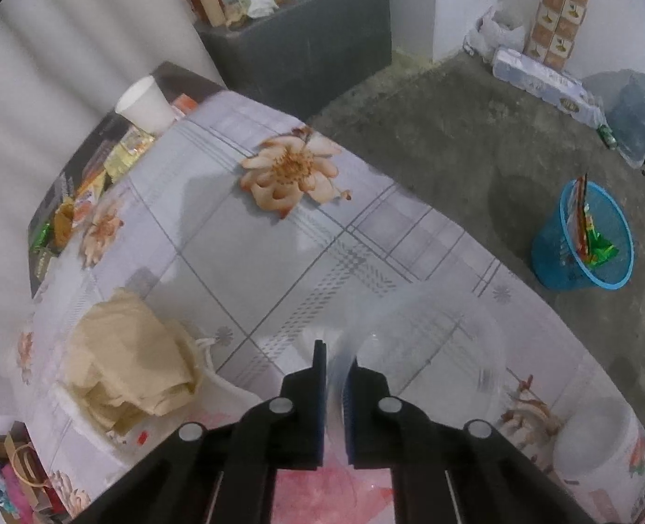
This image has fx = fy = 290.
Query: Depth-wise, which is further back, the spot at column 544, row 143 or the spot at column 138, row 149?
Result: the spot at column 544, row 143
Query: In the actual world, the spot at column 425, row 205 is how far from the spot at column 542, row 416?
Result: 169 mm
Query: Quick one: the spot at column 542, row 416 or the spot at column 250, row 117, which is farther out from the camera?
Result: the spot at column 250, row 117
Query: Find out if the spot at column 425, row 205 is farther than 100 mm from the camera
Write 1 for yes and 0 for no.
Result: 1
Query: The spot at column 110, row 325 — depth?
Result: 134 mm
